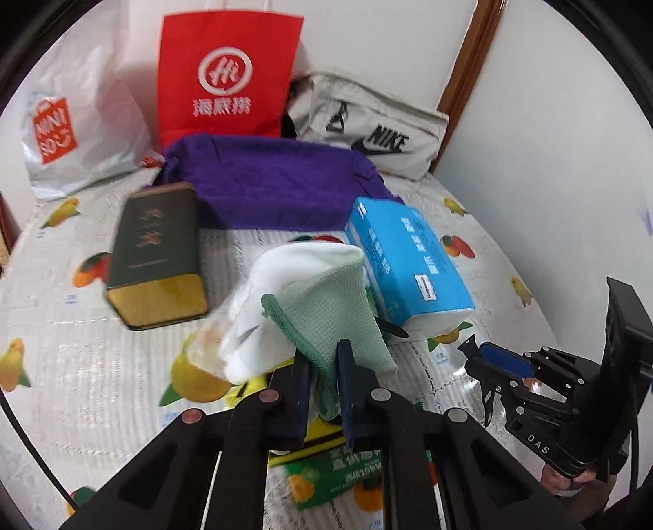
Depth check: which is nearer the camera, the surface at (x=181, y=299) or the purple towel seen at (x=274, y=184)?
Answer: Should be the surface at (x=181, y=299).
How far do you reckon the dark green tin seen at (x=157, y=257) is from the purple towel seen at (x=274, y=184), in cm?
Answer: 23.5 centimeters or so.
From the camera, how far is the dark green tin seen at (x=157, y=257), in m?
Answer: The dark green tin seen at (x=157, y=257) sits about 0.150 meters away.
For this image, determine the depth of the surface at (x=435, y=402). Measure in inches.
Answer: The surface at (x=435, y=402) sits about 7.8 inches away.
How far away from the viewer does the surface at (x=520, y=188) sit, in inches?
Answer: I'd estimate 17.8 inches.
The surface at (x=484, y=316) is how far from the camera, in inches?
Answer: Approximately 11.3 inches.
